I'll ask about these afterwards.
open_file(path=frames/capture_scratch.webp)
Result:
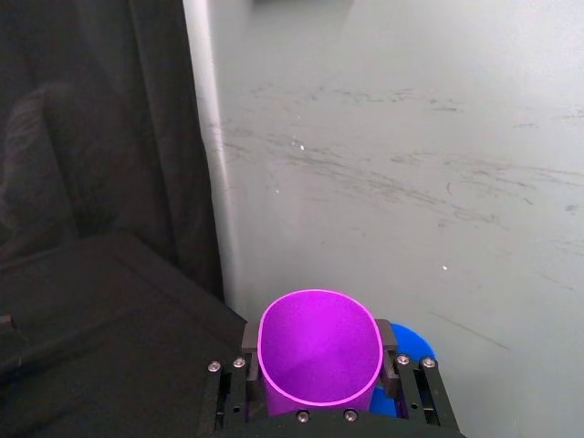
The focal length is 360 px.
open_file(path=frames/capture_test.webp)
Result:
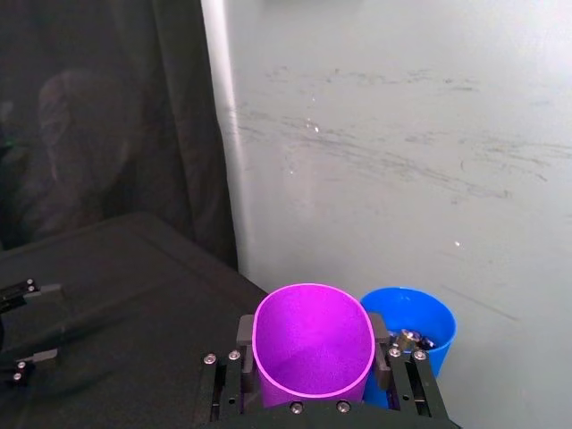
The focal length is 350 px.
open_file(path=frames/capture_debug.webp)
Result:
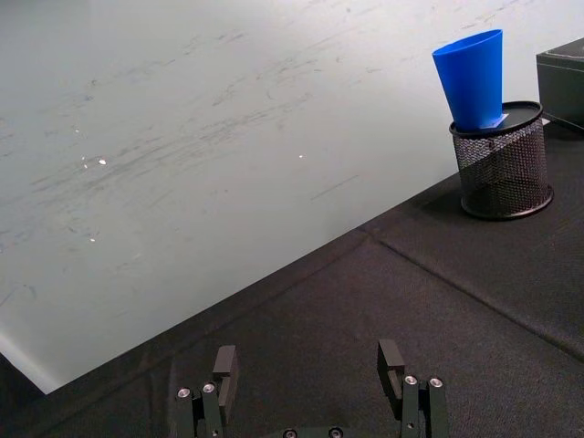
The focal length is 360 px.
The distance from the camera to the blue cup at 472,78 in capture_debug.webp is 13.2 inches.
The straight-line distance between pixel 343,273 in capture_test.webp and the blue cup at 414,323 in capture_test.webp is 21.7 inches.
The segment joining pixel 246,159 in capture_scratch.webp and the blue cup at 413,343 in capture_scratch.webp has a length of 28.1 inches.
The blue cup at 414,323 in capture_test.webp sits 10.0 inches from the camera.
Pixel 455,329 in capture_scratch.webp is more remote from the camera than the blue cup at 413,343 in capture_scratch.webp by 13.4 inches.
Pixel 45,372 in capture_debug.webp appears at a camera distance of 26.6 inches.
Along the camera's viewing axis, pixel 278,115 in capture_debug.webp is 25.9 inches out.
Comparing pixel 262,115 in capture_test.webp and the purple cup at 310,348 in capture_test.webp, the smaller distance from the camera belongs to the purple cup at 310,348 in capture_test.webp.
